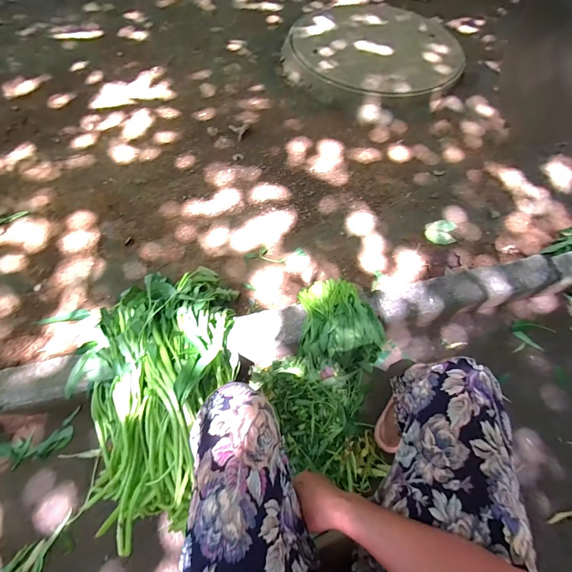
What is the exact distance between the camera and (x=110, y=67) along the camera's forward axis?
1418 millimetres

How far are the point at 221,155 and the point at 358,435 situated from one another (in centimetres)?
103.0

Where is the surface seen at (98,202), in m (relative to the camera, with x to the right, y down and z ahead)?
(-0.626, -0.278, 1.060)

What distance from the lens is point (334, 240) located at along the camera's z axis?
3.283 ft

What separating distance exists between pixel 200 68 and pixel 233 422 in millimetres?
1592

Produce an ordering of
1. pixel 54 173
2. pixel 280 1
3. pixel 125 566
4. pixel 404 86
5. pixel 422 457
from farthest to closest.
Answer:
1. pixel 280 1
2. pixel 404 86
3. pixel 54 173
4. pixel 125 566
5. pixel 422 457

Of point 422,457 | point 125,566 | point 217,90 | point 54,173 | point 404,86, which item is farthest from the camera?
point 217,90

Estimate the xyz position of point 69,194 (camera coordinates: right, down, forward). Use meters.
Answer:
(-0.729, -0.309, 1.071)

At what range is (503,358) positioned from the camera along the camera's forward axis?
84.3 centimetres

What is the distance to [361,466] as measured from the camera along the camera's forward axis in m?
0.71

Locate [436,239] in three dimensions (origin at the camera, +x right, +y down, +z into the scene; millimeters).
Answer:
(480, -146, 991)

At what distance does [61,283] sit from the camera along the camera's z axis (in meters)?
0.92

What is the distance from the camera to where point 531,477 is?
0.72m

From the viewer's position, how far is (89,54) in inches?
57.00

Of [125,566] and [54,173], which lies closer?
[125,566]

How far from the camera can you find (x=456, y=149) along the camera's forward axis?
3.858ft

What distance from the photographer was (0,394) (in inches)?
26.62

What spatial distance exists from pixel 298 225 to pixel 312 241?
0.236 feet

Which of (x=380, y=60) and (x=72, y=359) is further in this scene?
(x=380, y=60)

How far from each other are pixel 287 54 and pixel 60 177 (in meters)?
1.08

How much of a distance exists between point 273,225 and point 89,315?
0.59m

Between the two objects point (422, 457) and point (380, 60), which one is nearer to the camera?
point (422, 457)

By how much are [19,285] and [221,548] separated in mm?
964
